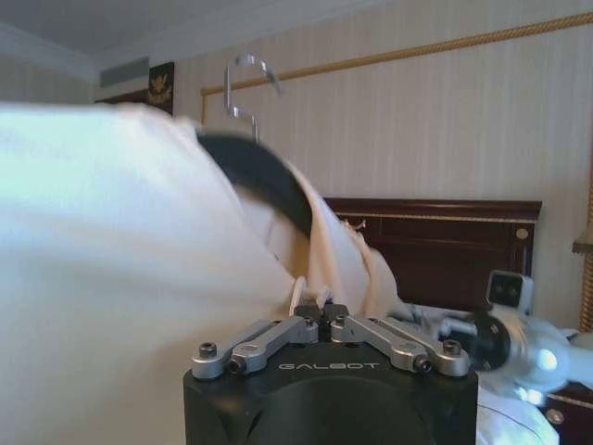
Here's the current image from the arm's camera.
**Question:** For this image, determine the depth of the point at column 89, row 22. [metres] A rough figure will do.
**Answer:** Depth: 2.86 metres.

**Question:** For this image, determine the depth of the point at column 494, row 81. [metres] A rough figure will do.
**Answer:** Depth: 1.74 metres.

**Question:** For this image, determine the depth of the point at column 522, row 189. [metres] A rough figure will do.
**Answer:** Depth: 1.68 metres.

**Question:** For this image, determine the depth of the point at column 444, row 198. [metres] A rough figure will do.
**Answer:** Depth: 1.86 metres.

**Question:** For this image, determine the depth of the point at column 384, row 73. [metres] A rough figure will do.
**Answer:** Depth: 2.02 metres.

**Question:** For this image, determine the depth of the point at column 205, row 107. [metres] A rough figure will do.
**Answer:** Depth: 2.75 metres.

